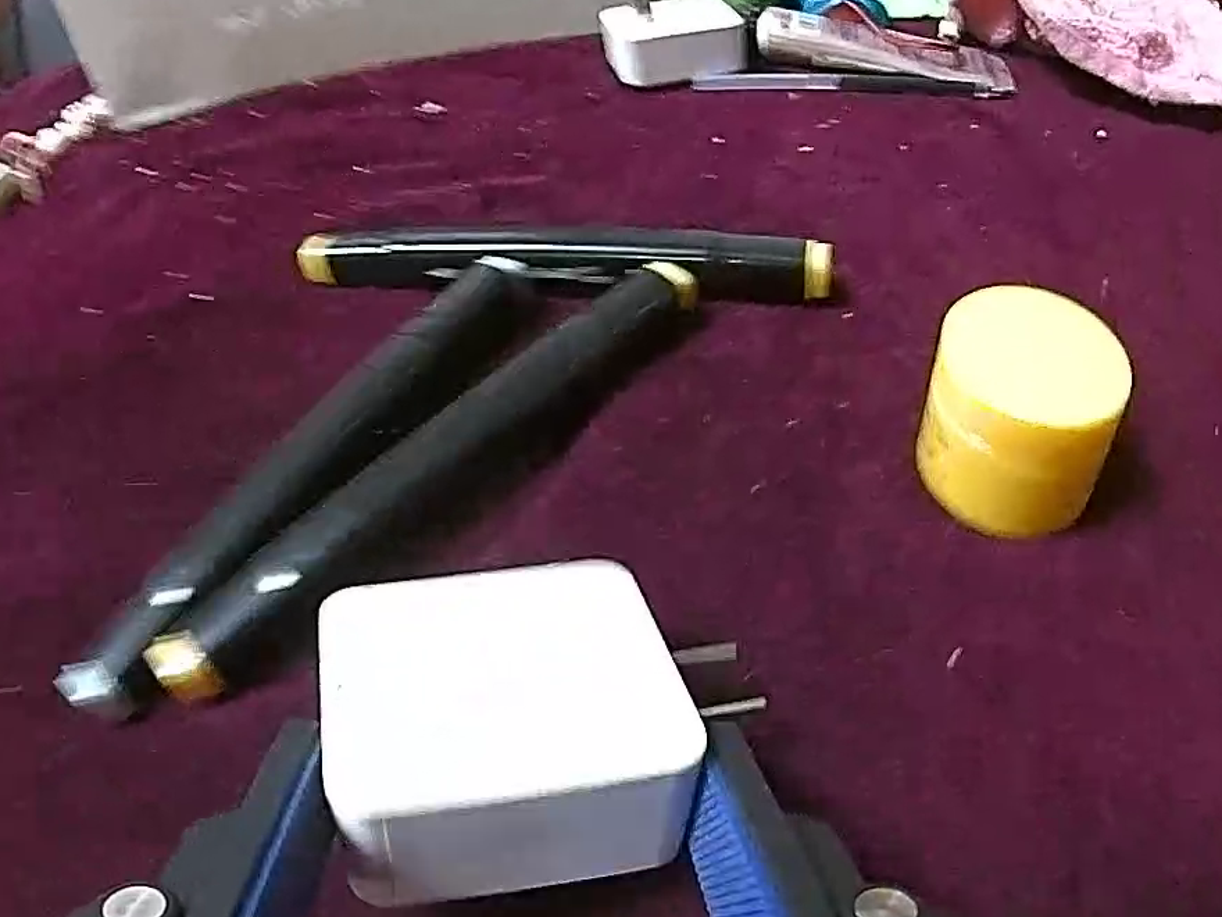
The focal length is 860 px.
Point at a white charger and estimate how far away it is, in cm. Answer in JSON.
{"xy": [513, 724], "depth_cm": 10.2}
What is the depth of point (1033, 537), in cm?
14.1
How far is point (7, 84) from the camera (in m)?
1.264
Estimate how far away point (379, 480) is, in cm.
16.7
